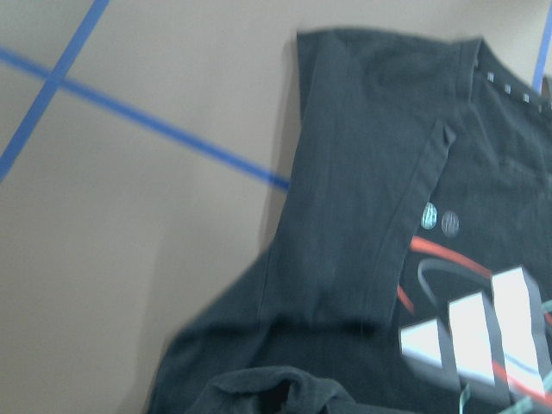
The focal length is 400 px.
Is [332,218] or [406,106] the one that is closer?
[332,218]

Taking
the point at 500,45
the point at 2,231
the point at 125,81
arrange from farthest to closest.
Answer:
the point at 500,45 → the point at 125,81 → the point at 2,231

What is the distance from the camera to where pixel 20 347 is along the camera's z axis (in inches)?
10.47

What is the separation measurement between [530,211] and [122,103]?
35.7cm

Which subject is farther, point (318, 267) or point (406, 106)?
point (406, 106)

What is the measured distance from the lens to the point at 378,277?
0.31 meters

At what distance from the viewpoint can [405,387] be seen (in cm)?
29.3

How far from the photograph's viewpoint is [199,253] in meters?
0.30

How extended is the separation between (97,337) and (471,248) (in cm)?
29.9

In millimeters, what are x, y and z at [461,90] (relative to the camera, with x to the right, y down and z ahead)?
(172, -111, 374)

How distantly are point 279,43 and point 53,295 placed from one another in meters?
0.27

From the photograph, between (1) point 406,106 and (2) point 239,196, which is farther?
(1) point 406,106

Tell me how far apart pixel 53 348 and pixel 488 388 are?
315mm

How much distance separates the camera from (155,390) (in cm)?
27.8

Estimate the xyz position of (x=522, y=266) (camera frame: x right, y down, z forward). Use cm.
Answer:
(20.7, 4.9, 33.8)

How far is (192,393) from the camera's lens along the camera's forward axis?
0.28 metres

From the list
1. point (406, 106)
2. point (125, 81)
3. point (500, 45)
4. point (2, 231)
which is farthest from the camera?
point (500, 45)

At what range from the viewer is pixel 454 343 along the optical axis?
30.7cm

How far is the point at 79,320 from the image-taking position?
27.7cm

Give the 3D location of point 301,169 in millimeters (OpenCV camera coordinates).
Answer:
(20, -32, 323)

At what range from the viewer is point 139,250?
29.4 cm

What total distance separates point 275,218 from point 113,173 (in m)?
0.13

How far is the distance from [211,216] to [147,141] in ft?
0.25
